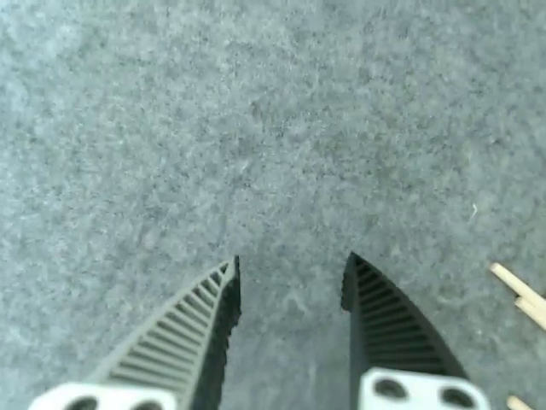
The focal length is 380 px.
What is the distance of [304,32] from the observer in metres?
0.164

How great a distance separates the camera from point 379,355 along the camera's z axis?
0.281 feet

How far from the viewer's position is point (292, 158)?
0.520 feet

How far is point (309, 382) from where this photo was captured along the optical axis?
0.500ft

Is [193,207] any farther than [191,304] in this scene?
Yes

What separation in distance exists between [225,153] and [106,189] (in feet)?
0.154

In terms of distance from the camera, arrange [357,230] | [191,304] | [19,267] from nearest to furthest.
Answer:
[191,304]
[19,267]
[357,230]

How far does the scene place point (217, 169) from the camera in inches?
6.01

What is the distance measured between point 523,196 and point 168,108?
16.2cm

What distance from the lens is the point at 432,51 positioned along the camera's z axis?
0.176 metres

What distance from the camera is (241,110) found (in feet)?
0.513

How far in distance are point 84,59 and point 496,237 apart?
0.616ft

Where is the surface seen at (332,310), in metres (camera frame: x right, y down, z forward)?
(0.025, 0.043, 0.156)

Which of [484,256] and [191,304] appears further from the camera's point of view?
[484,256]

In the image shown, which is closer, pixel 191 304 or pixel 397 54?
pixel 191 304

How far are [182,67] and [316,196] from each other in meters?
0.075

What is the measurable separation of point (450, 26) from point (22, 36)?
18.0 centimetres

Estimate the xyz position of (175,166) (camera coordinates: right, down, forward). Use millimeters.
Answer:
(-37, -15, 150)

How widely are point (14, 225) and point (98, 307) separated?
41 mm

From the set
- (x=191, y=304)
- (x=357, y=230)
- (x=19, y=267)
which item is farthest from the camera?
(x=357, y=230)

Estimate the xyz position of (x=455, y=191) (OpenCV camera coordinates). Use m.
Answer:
(0.082, -0.006, 0.171)

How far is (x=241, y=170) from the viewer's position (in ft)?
0.506

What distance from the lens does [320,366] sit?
154mm
